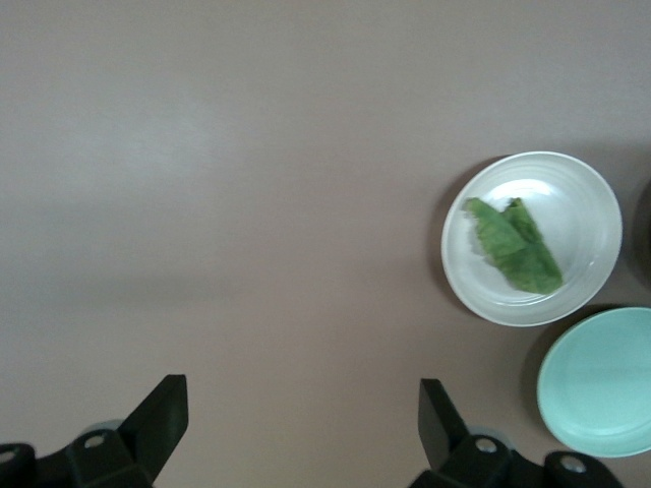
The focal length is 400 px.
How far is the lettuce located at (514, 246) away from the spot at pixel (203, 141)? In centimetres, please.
Going straight from the lettuce located at (514, 246) to the spot at pixel (203, 141) covers 36.3 centimetres.
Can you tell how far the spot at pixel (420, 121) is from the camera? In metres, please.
The range from the camera to the spot at pixel (420, 121) is 0.431 metres.
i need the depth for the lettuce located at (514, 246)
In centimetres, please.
The estimated depth of the lettuce located at (514, 246) from the camera is 43.3 centimetres.
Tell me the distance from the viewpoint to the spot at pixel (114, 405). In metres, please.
The distance between the lens and the spot at pixel (114, 405) is 0.508 metres.
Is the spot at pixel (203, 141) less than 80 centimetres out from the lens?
yes
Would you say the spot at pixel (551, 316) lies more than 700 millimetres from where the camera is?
no
